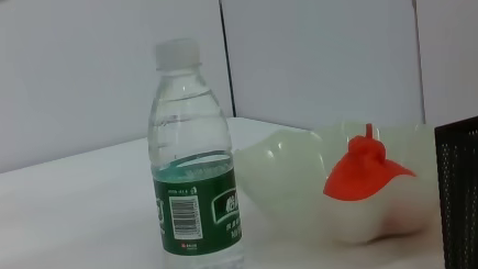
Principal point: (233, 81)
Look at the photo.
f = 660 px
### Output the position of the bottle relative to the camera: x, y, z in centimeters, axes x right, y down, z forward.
(-3.1, 3.5, 46.0)

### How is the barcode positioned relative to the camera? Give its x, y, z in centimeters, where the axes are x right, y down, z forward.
(-3.4, 8.7, 46.0)

